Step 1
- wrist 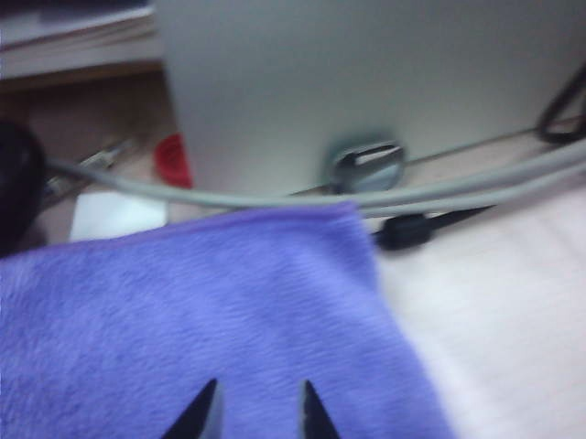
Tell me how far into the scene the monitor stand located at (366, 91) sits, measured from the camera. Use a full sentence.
The monitor stand located at (366, 91) appears at a camera distance of 7.0 inches.
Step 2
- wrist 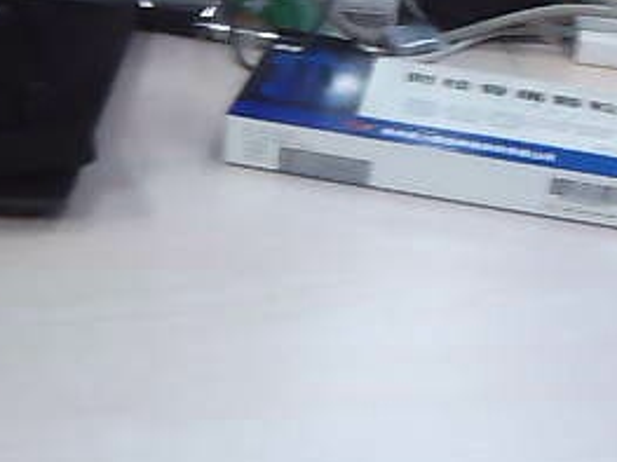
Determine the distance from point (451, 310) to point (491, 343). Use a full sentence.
Going straight from point (451, 310) to point (491, 343) covers 0.9 inches.
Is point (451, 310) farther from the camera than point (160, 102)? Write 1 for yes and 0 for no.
0
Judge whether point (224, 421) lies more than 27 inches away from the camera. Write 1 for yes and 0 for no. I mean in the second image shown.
0
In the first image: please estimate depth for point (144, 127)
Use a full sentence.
The range from the camera to point (144, 127) is 8.9 inches.
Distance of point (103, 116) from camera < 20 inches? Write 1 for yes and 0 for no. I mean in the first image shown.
1
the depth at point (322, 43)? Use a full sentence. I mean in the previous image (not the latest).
Point (322, 43) lies at roughly 5.9 inches from the camera.
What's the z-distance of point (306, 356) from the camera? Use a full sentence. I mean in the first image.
Point (306, 356) appears at a camera distance of 5.4 inches.
